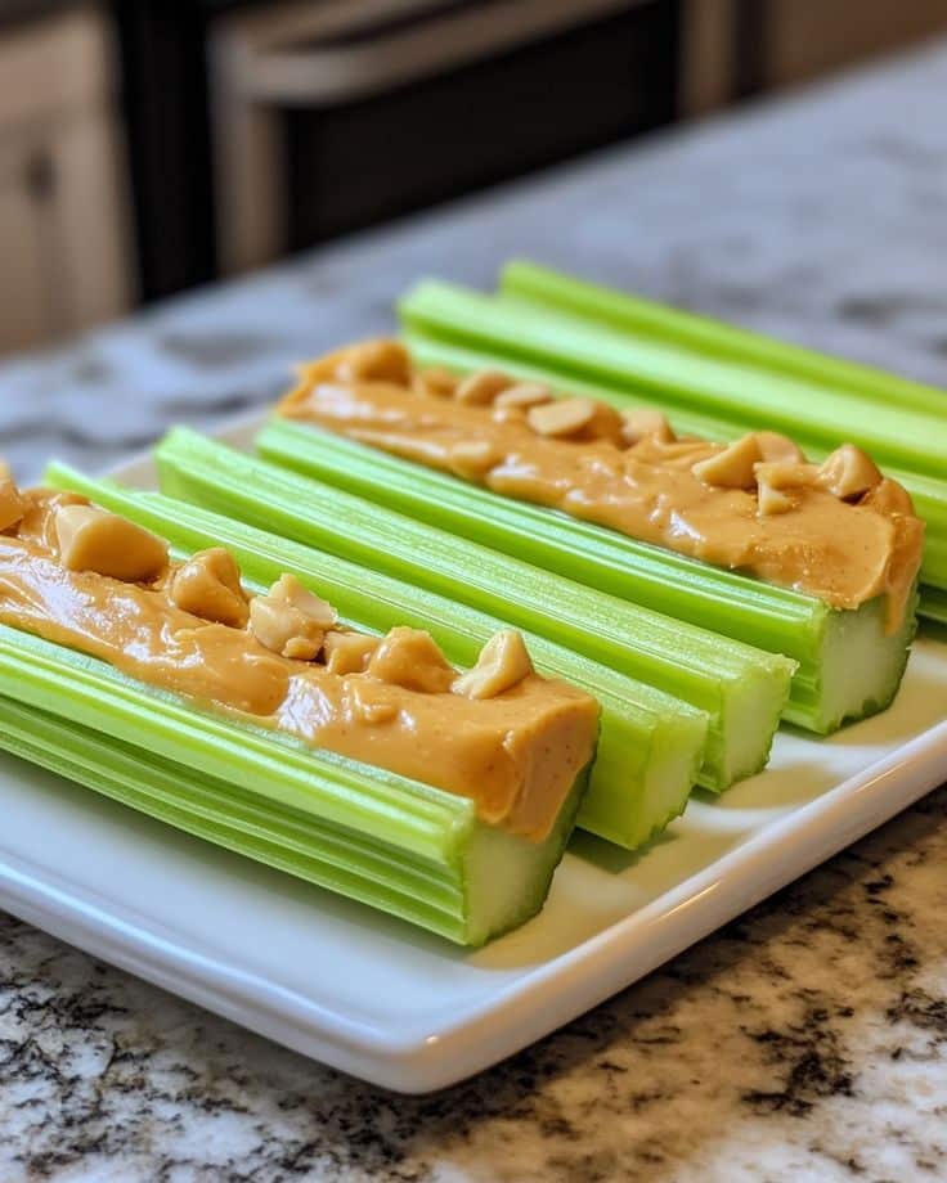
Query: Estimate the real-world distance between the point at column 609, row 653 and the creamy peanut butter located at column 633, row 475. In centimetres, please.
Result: 3.7 cm
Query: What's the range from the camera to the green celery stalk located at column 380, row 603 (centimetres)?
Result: 37.6 cm
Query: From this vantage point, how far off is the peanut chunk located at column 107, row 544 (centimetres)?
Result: 36.8 cm
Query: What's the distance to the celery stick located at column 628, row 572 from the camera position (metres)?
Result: 0.386 m
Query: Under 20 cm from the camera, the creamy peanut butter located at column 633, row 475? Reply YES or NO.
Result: NO
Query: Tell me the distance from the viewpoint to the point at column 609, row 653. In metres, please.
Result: 0.369 m
